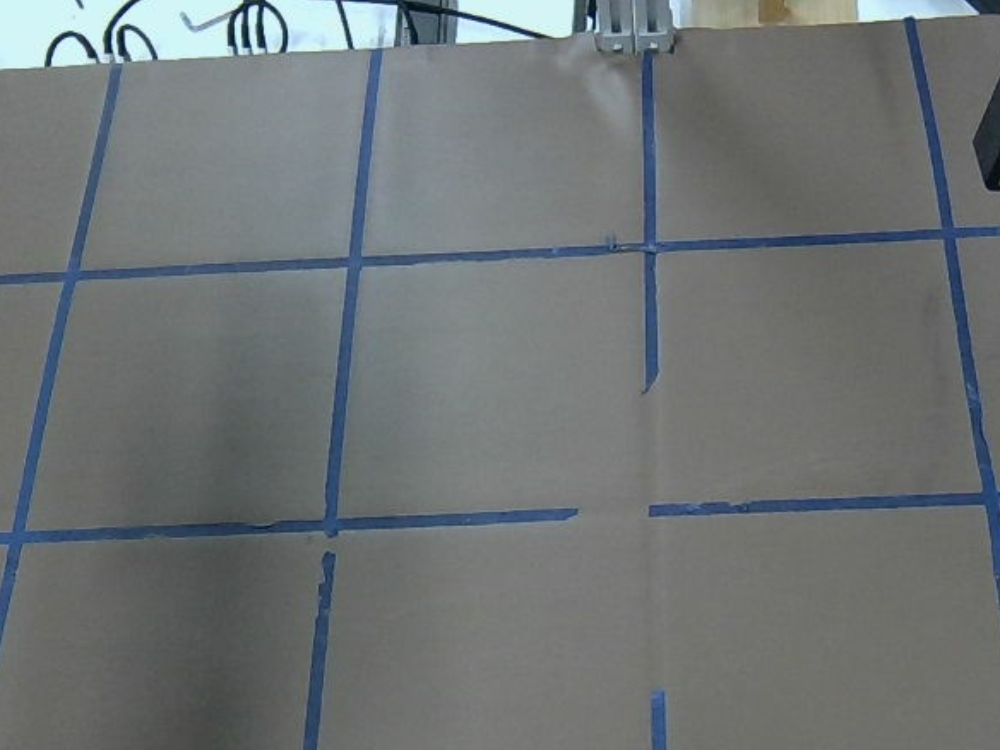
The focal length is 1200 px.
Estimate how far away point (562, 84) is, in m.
1.058
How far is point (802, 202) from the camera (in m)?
0.991
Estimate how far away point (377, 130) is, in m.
1.047
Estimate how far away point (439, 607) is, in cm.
86.6
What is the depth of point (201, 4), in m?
1.235
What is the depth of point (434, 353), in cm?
94.9
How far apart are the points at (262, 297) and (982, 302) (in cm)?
58.3
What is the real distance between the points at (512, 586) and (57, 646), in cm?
33.3
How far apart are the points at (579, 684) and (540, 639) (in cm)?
4.4
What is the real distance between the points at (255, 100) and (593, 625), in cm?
59.9
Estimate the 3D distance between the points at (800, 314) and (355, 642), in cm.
42.7
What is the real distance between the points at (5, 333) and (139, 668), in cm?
33.4
